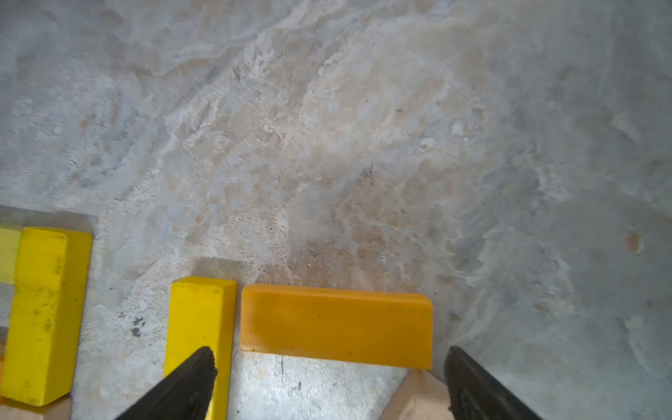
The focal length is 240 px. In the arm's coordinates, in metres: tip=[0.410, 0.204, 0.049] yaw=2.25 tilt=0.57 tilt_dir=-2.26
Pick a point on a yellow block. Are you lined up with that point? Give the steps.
Yellow block: pixel (348, 326)
Where the gripper would land: (331, 340)
Error right in the image ≈ 0.008 m
Error up in the image ≈ 0.007 m
Image right, in the arm's axes = (cos(yaw), sin(yaw)) = (cos(2.25), sin(2.25)) = (-0.628, 0.778)
Image up, in the arm's axes = (-sin(yaw), cos(yaw)) = (-0.778, -0.628)
Move = error right × image right + error up × image up = 0.008 × (-0.628, 0.778) + 0.007 × (-0.778, -0.628) = (-0.010, 0.002) m
Target = tip + move = (0.410, 0.204) + (-0.010, 0.002) = (0.400, 0.206) m
Distance to move = √((-0.010)² + 0.002²) = 0.010 m
Lined up (within 0.02 m)? 0.010 < 0.02, so yes
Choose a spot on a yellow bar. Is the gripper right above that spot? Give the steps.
Yellow bar: pixel (201, 314)
Where the gripper would land: (331, 340)
Error right in the image ≈ -0.066 m
Error up in the image ≈ 0.009 m
Image right, in the arm's axes = (cos(yaw), sin(yaw)) = (cos(2.25), sin(2.25)) = (-0.628, 0.778)
Image up, in the arm's axes = (-sin(yaw), cos(yaw)) = (-0.778, -0.628)
Move = error right × image right + error up × image up = -0.066 × (-0.628, 0.778) + 0.009 × (-0.778, -0.628) = (0.034, -0.057) m
Target = tip + move = (0.410, 0.204) + (0.034, -0.057) = (0.444, 0.147) m
Distance to move = √(0.034² + (-0.057)²) = 0.066 m
Lined up (within 0.02 m)? 0.066 ≥ 0.02, so no
